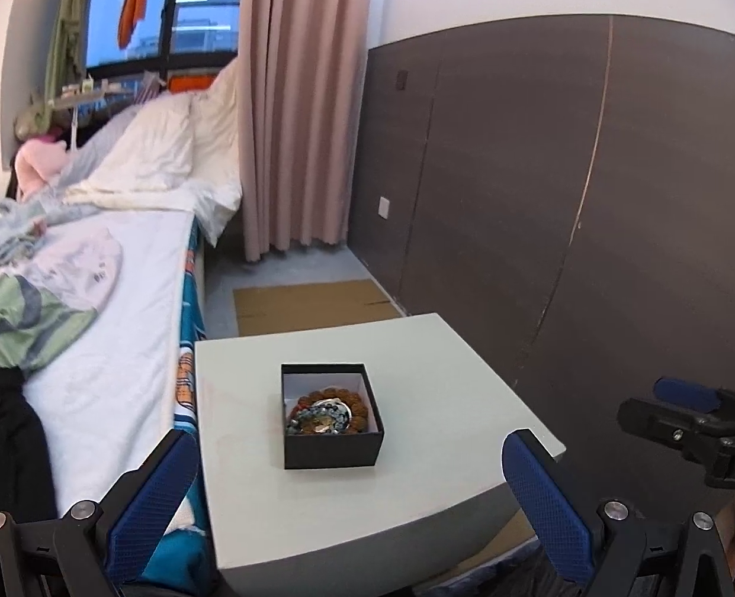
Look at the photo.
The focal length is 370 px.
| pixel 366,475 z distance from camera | 370 millimetres |
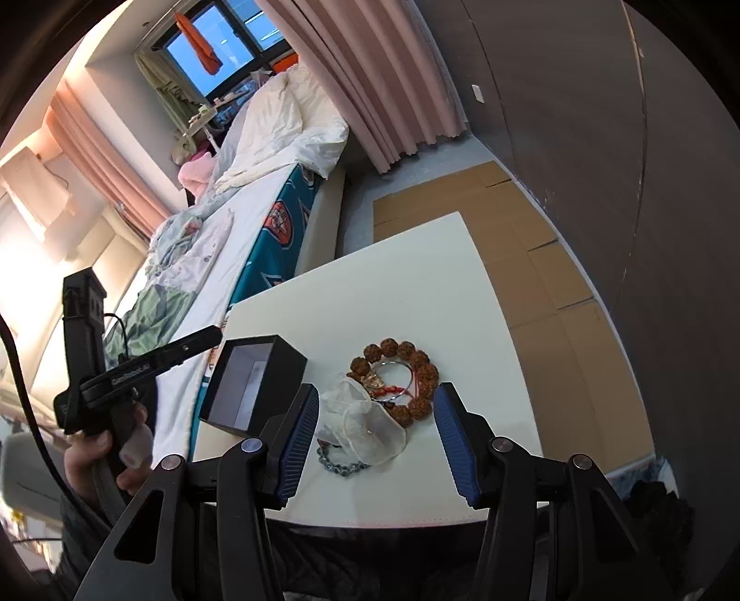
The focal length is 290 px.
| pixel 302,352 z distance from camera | 359 millimetres |
